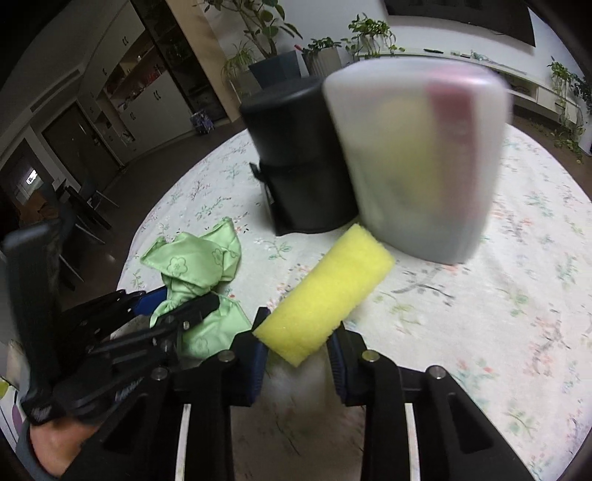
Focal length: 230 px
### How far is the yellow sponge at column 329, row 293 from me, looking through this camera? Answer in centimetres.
roughly 9.2 centimetres

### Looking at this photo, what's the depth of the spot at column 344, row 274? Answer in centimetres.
roughly 9.2 centimetres

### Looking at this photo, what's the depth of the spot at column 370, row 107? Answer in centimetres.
roughly 9.0 centimetres

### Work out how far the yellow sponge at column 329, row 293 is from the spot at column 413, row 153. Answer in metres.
roughly 0.081 metres

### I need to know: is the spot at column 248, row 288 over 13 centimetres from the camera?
yep

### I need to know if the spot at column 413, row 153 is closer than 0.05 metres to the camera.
nope

